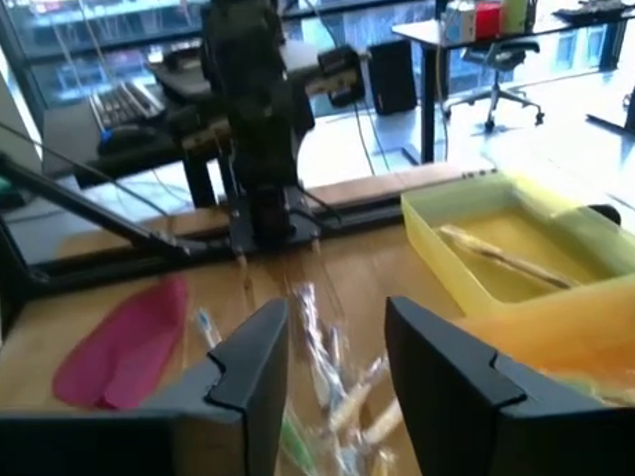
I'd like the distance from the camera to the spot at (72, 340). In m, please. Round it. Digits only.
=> 0.52
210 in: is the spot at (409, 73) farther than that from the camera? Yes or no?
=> no
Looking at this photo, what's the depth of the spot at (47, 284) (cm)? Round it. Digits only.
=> 60
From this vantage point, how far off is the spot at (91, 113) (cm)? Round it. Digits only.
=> 116
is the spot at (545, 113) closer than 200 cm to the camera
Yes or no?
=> no
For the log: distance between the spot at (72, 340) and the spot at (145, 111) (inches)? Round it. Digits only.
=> 27
